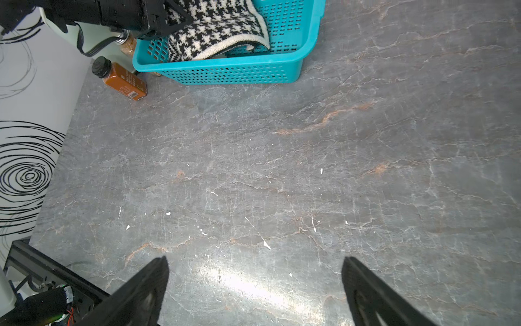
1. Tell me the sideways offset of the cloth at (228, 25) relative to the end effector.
It comes to 55mm left.
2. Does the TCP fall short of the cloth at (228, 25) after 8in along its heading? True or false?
true
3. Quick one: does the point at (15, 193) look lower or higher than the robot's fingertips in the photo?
The point at (15, 193) is higher in the photo.
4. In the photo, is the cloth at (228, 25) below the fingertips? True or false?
False.
